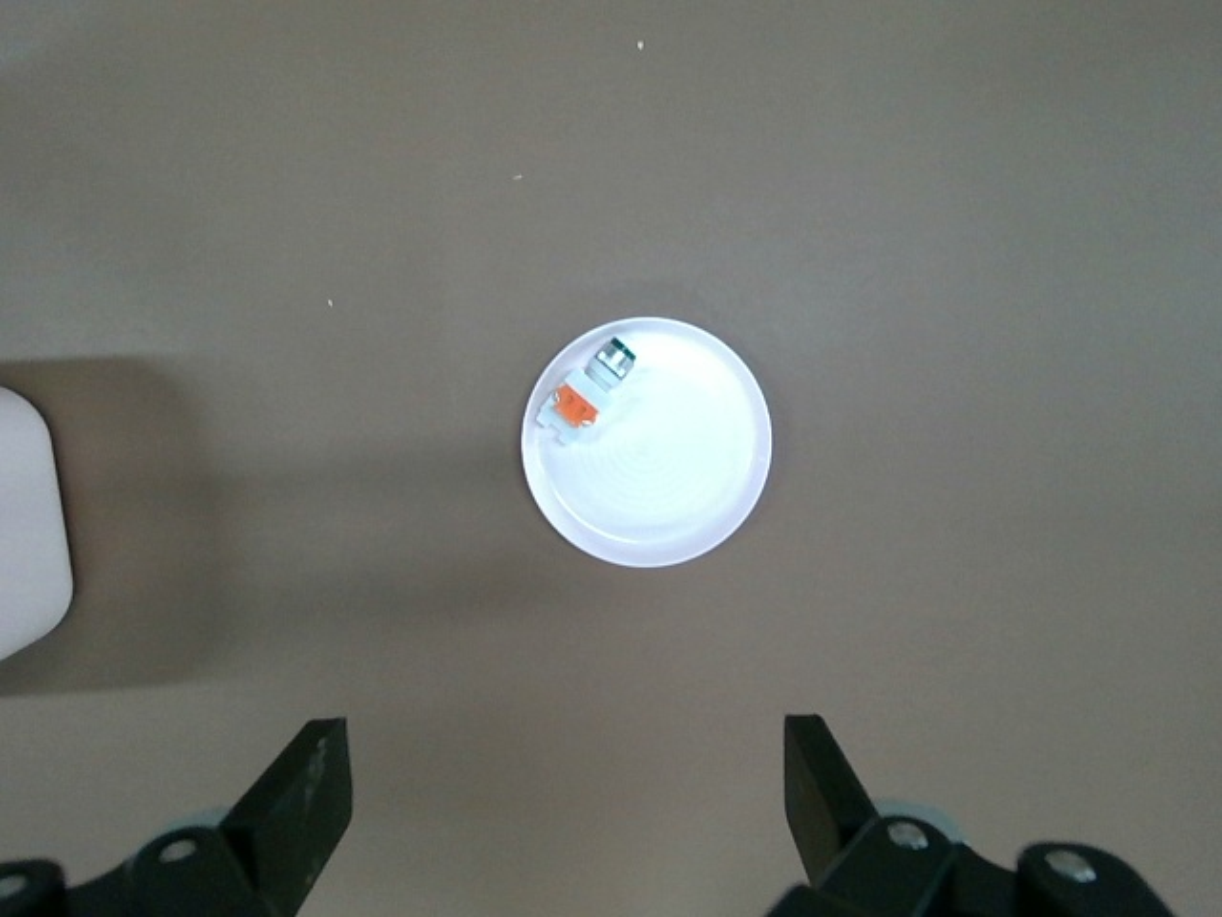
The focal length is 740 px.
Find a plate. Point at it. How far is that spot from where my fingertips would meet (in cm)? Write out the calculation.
Where the fingertips would meet: at (566, 730), depth ≈ 16.4 cm
Plate: at (663, 476), depth ≈ 56.3 cm
Ahead = object depth - fingertip depth = 56.3 - 16.4 = 39.9 cm
Right of the fingertips ≈ 4.7 cm
Down from the fingertips ≈ -4.8 cm
Straight-line distance = √(ahead² + right² + down²) = √(39.9² + 4.7² + (-4.8)²) = 40.5 cm
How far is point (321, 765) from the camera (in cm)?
13.5
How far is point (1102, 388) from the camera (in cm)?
56.1
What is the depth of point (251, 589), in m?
0.571
